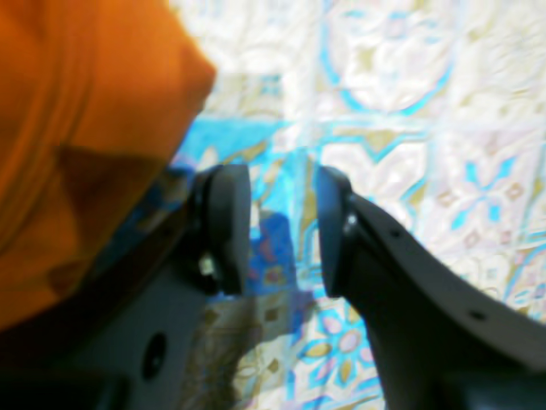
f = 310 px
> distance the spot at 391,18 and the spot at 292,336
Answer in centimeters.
It's about 17.6cm.
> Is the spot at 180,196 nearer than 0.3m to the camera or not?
yes
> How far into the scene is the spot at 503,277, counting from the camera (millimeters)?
Close to 233mm.
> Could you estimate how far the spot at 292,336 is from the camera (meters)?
Depth: 0.177m.
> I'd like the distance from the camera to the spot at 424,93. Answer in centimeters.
The spot at 424,93 sits about 17.1cm away.
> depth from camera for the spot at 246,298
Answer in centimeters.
Estimated at 15.9cm.
